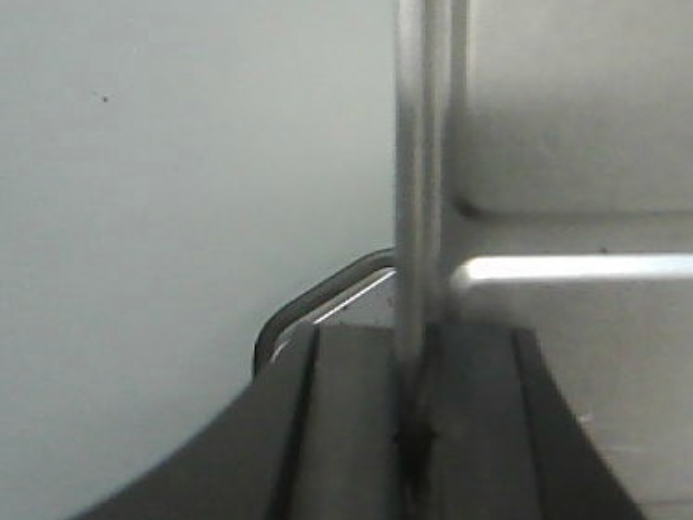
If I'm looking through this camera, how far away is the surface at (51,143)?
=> It's 36.5 inches away.
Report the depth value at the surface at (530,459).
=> It's roughly 3.5 inches from the lens.
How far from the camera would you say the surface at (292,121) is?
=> Maybe 36.4 inches.
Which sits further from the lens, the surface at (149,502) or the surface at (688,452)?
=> the surface at (688,452)
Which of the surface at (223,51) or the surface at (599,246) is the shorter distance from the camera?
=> I'd say the surface at (599,246).
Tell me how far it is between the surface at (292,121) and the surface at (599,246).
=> It's about 32.2 inches.
